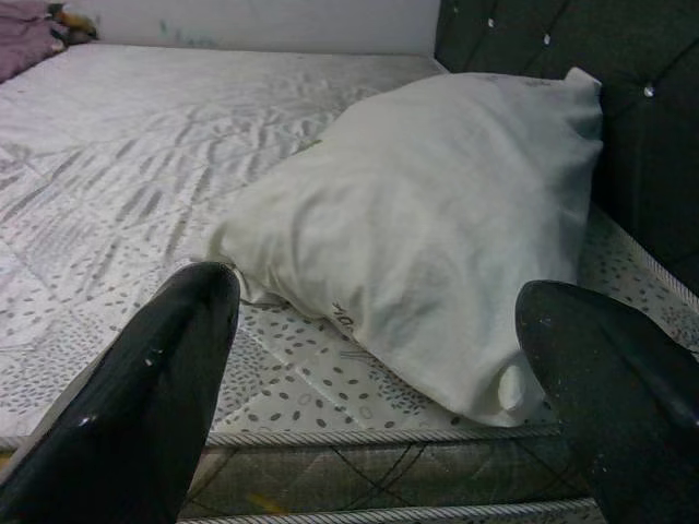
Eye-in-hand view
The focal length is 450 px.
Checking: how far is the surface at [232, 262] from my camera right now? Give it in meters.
0.446
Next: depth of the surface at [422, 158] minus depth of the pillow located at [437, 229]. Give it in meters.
0.057
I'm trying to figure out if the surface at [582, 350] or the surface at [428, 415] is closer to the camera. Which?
surface at [582, 350]
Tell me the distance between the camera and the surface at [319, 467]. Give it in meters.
0.331
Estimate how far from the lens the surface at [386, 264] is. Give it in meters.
0.326
